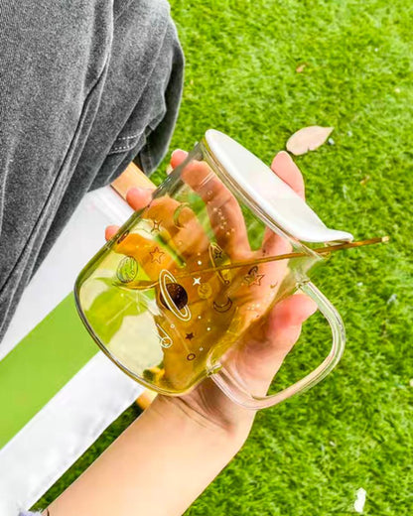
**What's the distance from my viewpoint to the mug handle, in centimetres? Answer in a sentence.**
It's 44.6 cm away.

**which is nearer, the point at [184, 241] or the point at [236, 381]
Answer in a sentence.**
The closer one is the point at [184, 241].

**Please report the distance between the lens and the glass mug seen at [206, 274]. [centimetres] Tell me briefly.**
About 40.1 cm.

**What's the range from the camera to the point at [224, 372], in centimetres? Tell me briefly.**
Depth: 46.6 cm.

